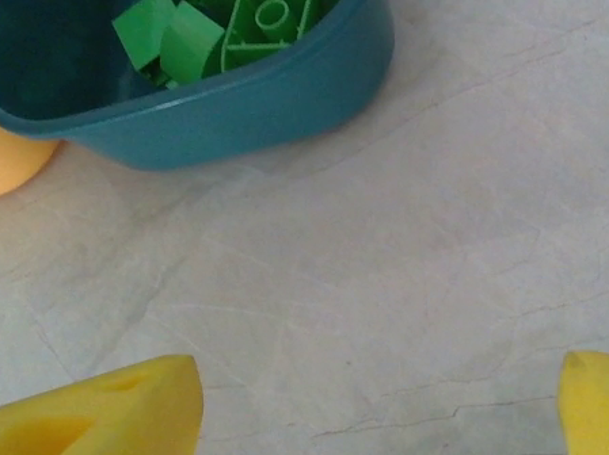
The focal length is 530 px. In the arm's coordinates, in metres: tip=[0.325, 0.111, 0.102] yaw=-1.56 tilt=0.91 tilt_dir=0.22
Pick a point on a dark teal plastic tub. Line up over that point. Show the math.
Dark teal plastic tub: at (281, 98)
Spot straight below the gripper: (452, 399)
Gap right in the image ≈ -0.043 m
Gap up in the image ≈ 0.092 m
Image right, in the arm's axes = (cos(yaw), sin(yaw)) = (cos(-1.56), sin(-1.56)) = (0.011, -1.000)
Image up, in the arm's axes = (-sin(yaw), cos(yaw)) = (1.000, 0.011)
Move = gap right × image right + gap up × image up = -0.043 × (0.011, -1.000) + 0.092 × (1.000, 0.011) = (0.092, 0.044) m
Goal = tip + move = (0.325, 0.111) + (0.092, 0.044) = (0.417, 0.155) m
Distance to move = √(0.092² + 0.044²) = 0.102 m
Lined up before the move (within 0.02 m)? 0.102 ≥ 0.02, so no
